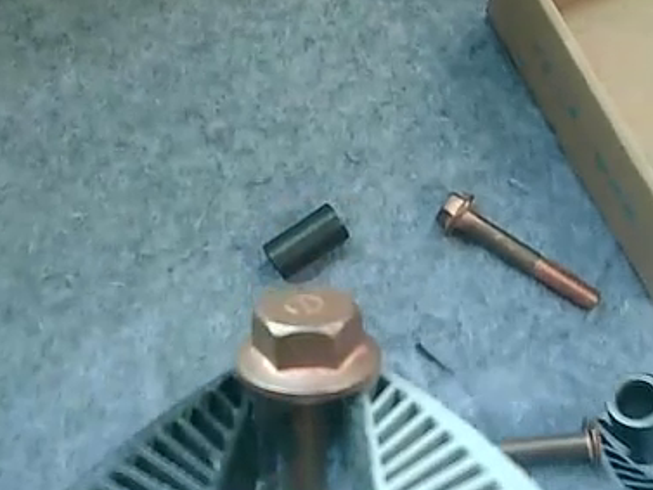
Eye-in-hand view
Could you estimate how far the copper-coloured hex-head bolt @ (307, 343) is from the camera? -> That's 0.106 m.
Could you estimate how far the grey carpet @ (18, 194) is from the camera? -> The depth is 0.355 m.
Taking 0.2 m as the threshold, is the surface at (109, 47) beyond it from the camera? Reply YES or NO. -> YES.
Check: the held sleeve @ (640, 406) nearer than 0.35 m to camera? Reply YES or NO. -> YES.
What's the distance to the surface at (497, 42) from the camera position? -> Its depth is about 0.363 m.
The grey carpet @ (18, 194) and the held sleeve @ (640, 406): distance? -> The distance is about 0.273 m.
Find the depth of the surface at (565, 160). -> Depth: 0.346 m.
